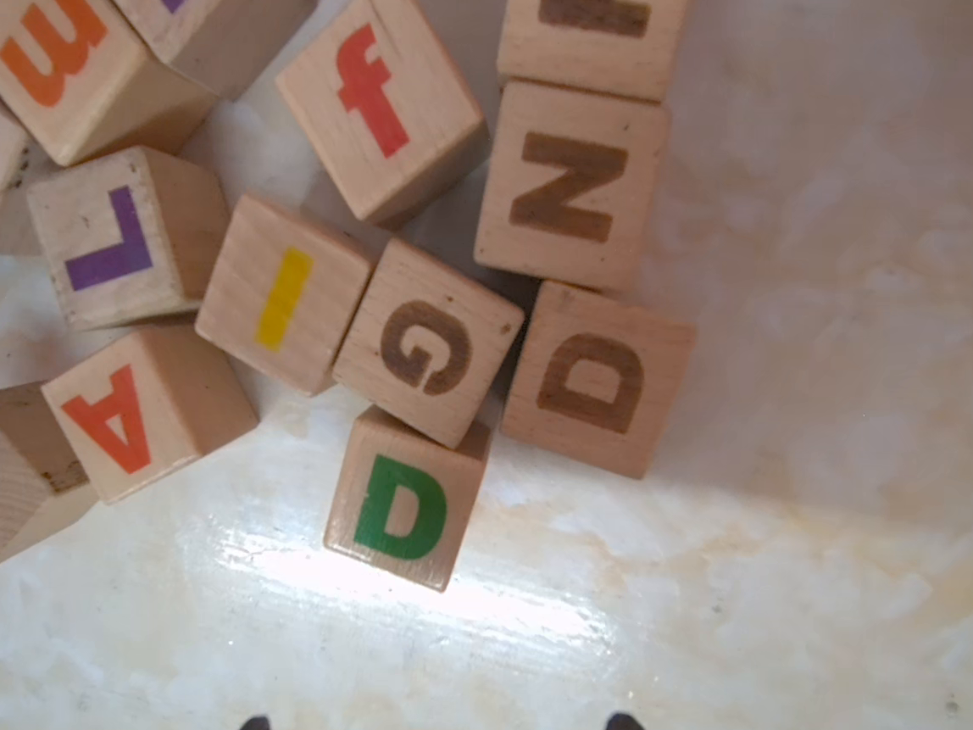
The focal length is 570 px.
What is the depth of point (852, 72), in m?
0.118
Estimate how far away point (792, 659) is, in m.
0.145
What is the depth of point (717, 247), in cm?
12.9
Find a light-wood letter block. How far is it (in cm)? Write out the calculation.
Location: (375, 89)
Edge pixels: (312, 145), (453, 61)
Size in the image = √((453 − 312)² + (145 − 61)²) = 164 px
Real size ≈ 2.9 cm
Distance from the camera = focal length × real size ÷ size in the image = 570 × 2.9 ÷ 164 = 10.1 cm
